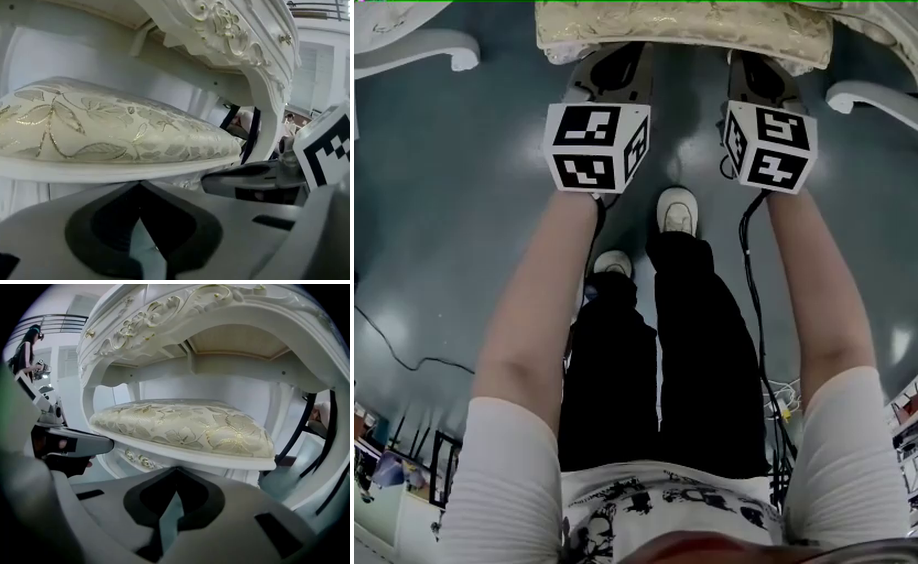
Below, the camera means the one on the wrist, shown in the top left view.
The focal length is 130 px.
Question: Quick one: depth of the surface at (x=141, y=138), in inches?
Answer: 4.0 in

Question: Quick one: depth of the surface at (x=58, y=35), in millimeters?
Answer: 191 mm

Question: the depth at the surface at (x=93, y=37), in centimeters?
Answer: 25.6 cm

